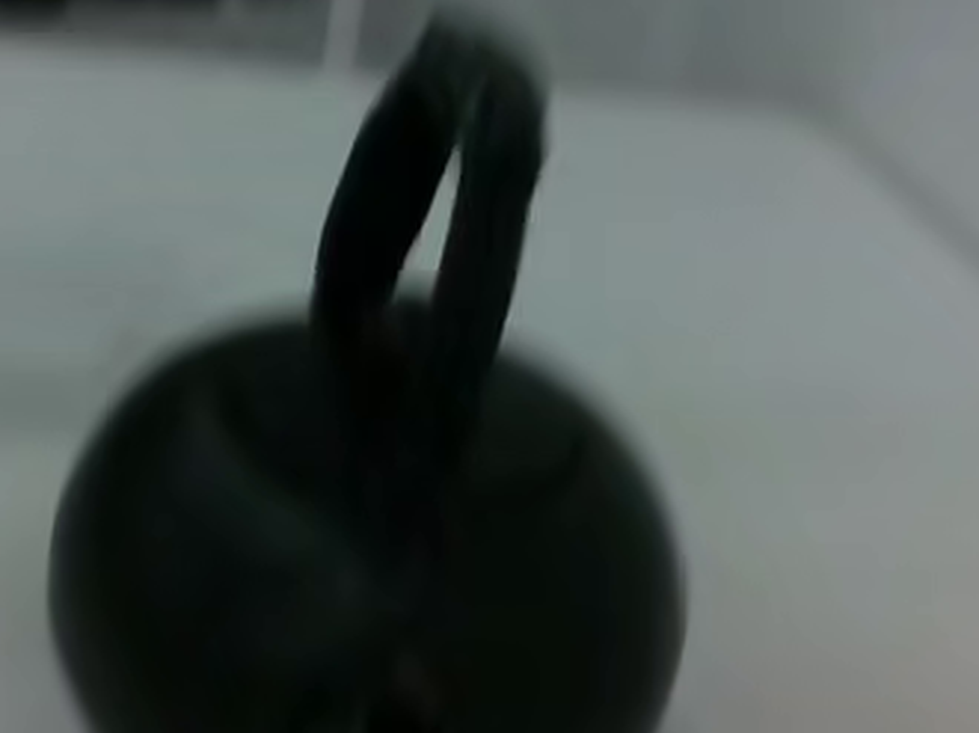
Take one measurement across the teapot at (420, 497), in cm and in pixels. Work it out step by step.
Physical size ≈ 11.4 cm
Endpoints: (221, 332), (667, 701)
Apparent size = √((667 − 221)² + (701 − 332)²) = 579 px
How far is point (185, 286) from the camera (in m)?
0.564
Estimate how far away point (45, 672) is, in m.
0.395
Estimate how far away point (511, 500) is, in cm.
32.9
